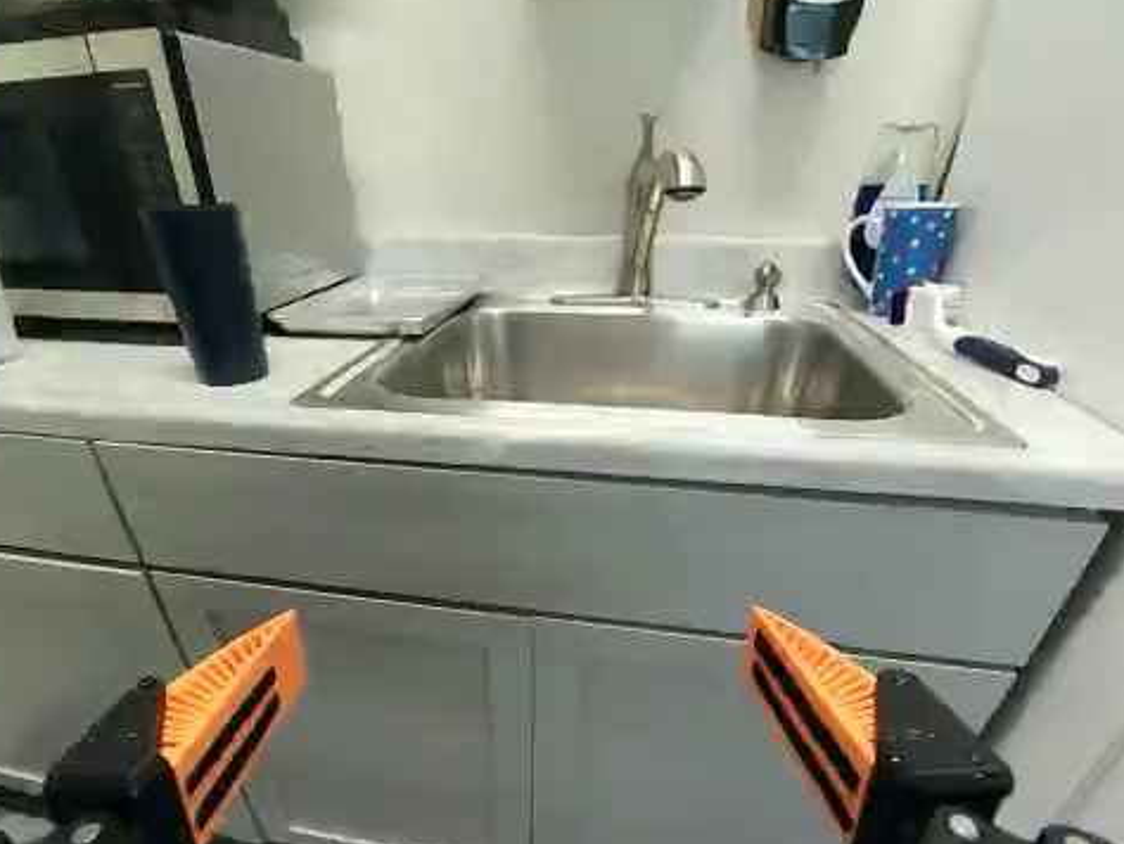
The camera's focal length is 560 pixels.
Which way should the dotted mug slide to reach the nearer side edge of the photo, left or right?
Right
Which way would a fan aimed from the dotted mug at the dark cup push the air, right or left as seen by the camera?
Left
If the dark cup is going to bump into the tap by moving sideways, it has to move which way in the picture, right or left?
Right
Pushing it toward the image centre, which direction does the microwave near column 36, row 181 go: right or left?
Right
